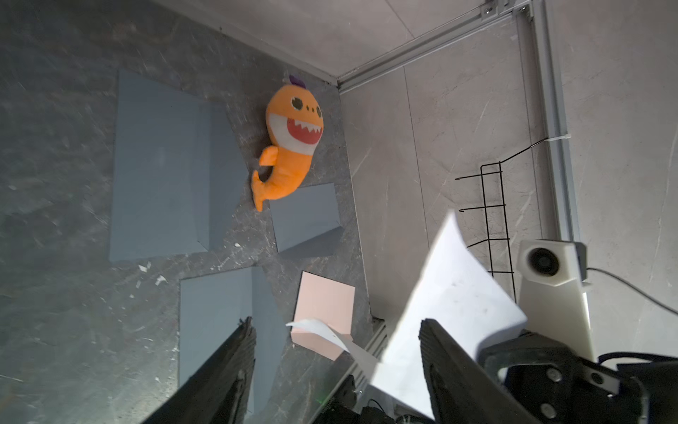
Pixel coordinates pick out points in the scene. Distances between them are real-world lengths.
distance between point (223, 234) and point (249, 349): 32.3 centimeters
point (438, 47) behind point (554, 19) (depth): 12.3 centimeters
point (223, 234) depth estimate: 37.6 centimeters
